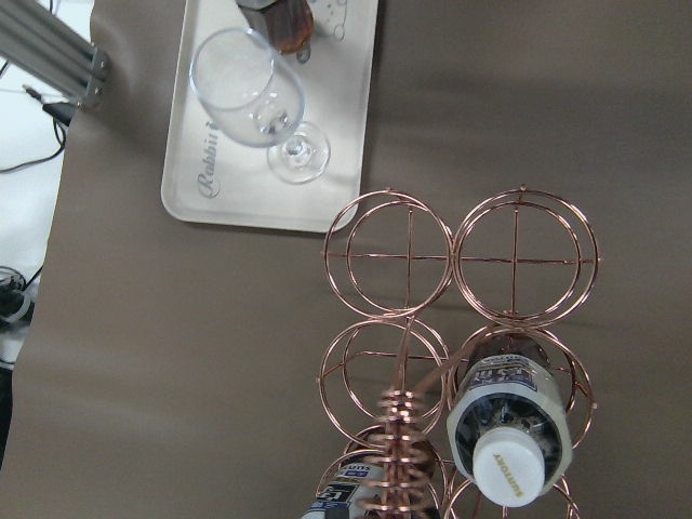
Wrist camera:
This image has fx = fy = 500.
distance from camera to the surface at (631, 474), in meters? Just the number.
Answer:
0.461
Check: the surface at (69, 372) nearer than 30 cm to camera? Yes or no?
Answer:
no
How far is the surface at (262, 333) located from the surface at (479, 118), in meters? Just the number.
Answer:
0.321
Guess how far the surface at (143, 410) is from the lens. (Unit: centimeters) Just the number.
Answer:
53.2
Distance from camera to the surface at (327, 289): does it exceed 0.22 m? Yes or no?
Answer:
yes
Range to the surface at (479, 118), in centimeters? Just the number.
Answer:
52.9
